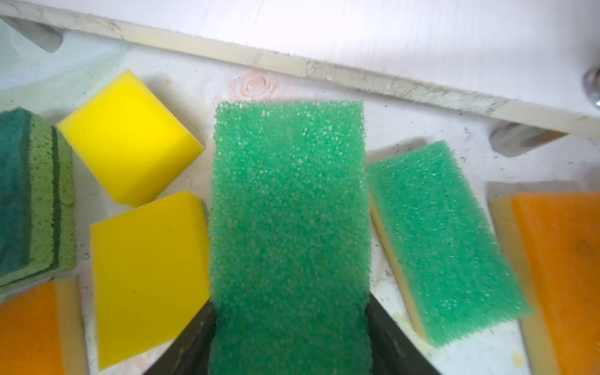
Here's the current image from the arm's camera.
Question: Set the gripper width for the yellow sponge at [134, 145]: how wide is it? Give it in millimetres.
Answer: 88mm

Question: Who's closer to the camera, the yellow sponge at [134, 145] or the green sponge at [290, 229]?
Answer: the green sponge

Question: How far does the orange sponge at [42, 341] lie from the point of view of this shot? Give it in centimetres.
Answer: 13.5cm

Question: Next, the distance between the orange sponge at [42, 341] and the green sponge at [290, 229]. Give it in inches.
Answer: 7.3in

